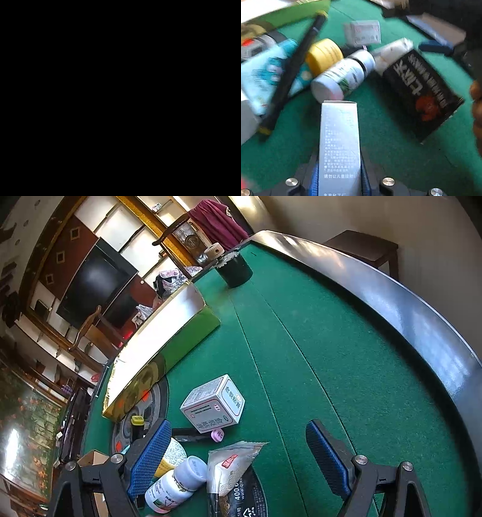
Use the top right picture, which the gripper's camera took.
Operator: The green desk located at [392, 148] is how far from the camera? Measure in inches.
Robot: 5.9 inches
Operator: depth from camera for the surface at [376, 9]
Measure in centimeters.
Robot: 38.4 centimeters
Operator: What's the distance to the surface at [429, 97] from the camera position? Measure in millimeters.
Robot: 156 millimeters
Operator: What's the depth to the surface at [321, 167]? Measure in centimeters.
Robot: 9.0 centimeters
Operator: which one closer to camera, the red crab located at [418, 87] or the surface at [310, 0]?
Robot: the red crab located at [418, 87]
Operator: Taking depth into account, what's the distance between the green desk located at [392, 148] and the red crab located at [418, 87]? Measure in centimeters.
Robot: 6.8 centimeters
